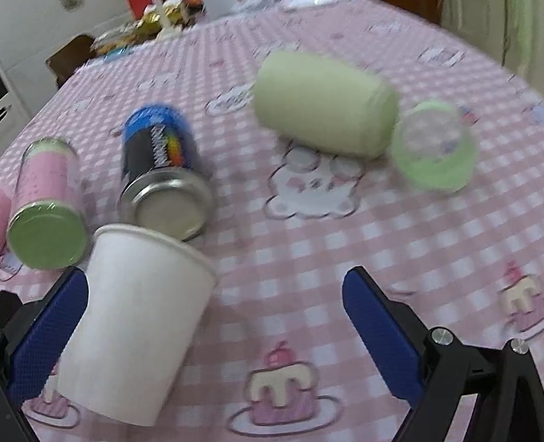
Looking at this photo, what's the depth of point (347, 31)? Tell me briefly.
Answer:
Roughly 48.7cm from the viewpoint.
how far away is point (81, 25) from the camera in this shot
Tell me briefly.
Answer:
Close to 99.9cm.
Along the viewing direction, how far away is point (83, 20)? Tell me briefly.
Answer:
About 98.6cm from the camera.
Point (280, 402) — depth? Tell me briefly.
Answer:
Somewhere near 14.4cm.
